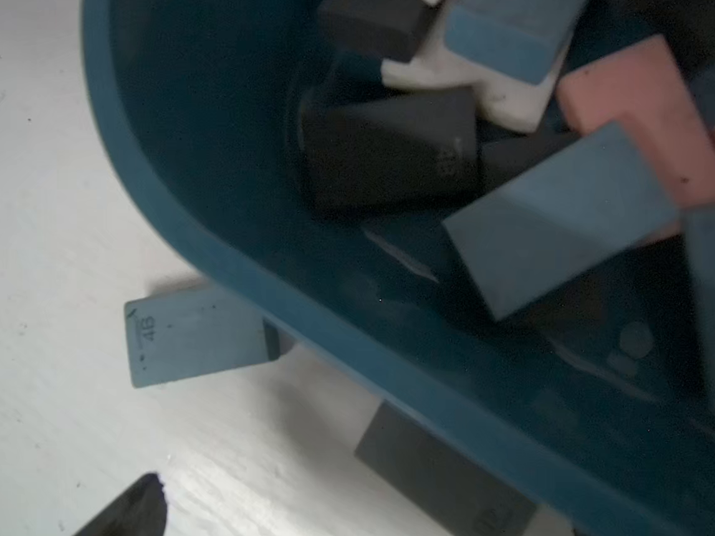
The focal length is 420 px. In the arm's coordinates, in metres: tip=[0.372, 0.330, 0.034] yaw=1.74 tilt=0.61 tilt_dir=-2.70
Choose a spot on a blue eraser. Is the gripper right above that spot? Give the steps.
Blue eraser: at (512, 21)
Where the gripper would land: (374, 473)
Error right in the image ≈ 0.035 m
Error up in the image ≈ 0.100 m
Image right, in the arm's axes = (cos(yaw), sin(yaw)) = (cos(1.74), sin(1.74)) = (-0.168, 0.986)
Image up, in the arm's axes = (-sin(yaw), cos(yaw)) = (-0.986, -0.168)
Move = error right * image right + error up * image up = 0.035 * (-0.168, 0.986) + 0.100 * (-0.986, -0.168) = (-0.104, 0.018) m
Target = tip + move = (0.372, 0.330) + (-0.104, 0.018) = (0.268, 0.348) m
Distance to move = sqrt((-0.104)^2 + 0.018^2) = 0.106 m
Lined up (within 0.02 m)? 0.106 >= 0.02, so no
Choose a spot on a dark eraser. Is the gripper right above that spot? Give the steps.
Dark eraser: at (374, 16)
Where the gripper would land: (374, 473)
Error right in the image ≈ 0.004 m
Error up in the image ≈ 0.106 m
Image right, in the arm's axes = (cos(yaw), sin(yaw)) = (cos(1.74), sin(1.74)) = (-0.168, 0.986)
Image up, in the arm's axes = (-sin(yaw), cos(yaw)) = (-0.986, -0.168)
Move = error right * image right + error up * image up = 0.004 * (-0.168, 0.986) + 0.106 * (-0.986, -0.168) = (-0.105, -0.014) m
Target = tip + move = (0.372, 0.330) + (-0.105, -0.014) = (0.267, 0.316) m
Distance to move = sqrt((-0.105)^2 + (-0.014)^2) = 0.106 m
Lined up (within 0.02 m)? 0.106 >= 0.02, so no
